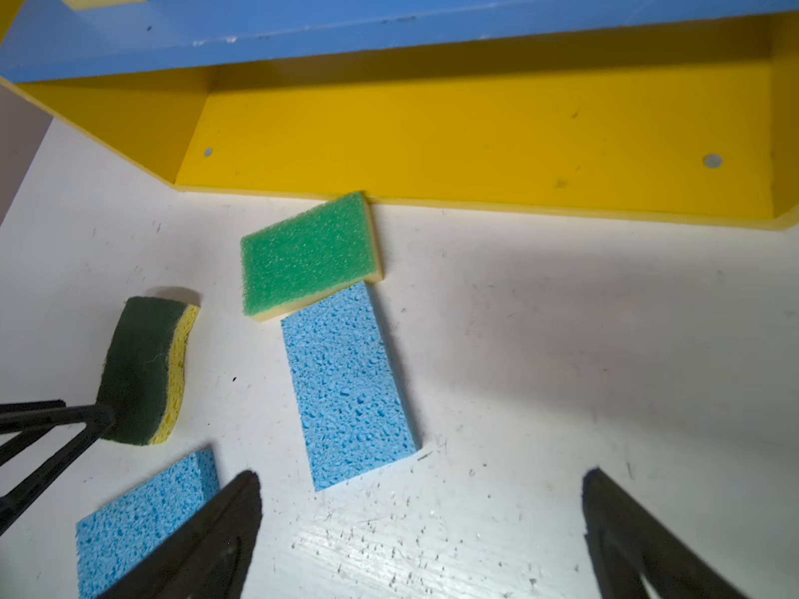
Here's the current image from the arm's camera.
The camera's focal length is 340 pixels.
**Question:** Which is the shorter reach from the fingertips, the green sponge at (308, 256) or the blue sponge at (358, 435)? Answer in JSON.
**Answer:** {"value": "blue sponge"}

